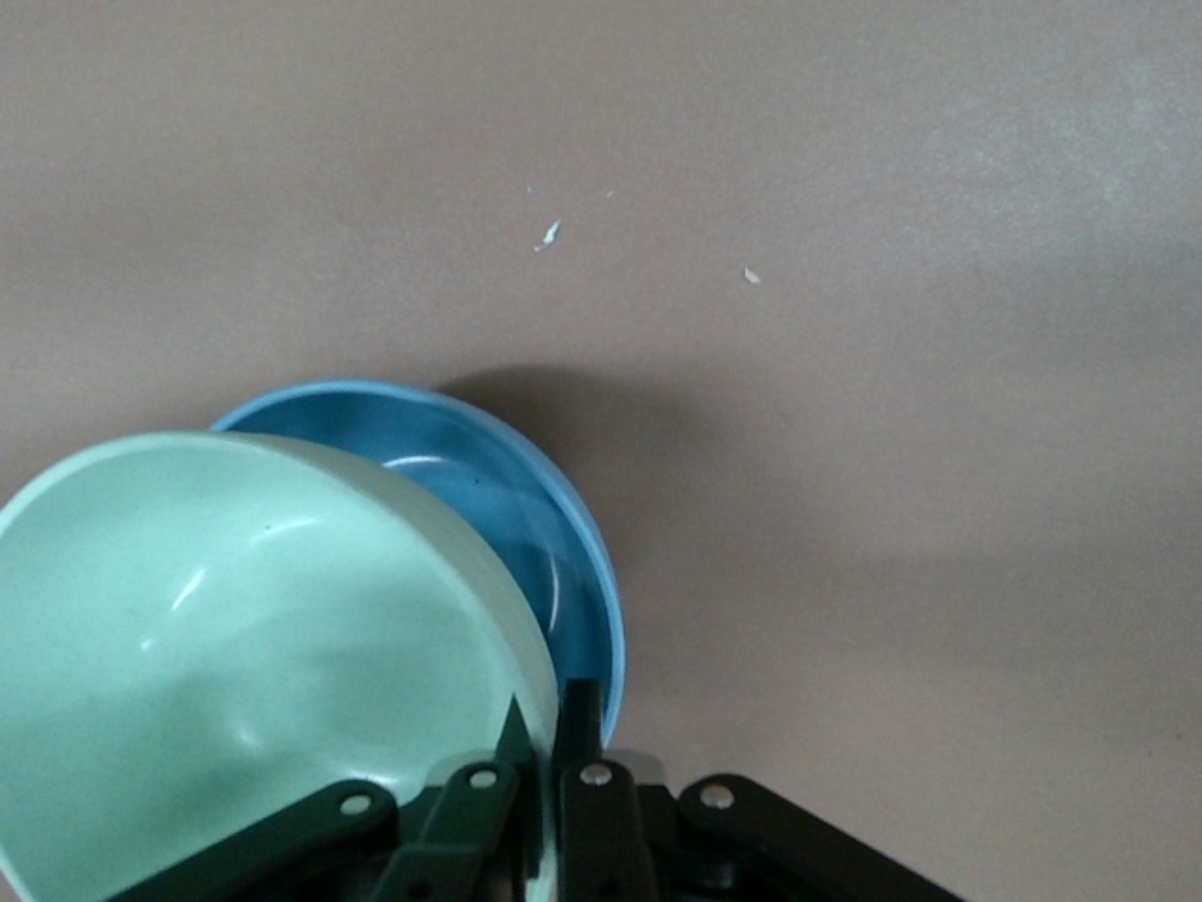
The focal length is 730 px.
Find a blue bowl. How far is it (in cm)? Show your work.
Location: (470, 459)
Endpoints: (306, 383), (622, 634)
Apparent size = sqrt((622 - 306)^2 + (634 - 383)^2) = 404 px
Actual size ≈ 10.5 cm
Depth = focal length * actual size / apparent size = 730 * 10.5 / 404 = 19.0 cm
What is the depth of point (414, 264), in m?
0.22
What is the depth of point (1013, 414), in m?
0.20
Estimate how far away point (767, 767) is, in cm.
22.9
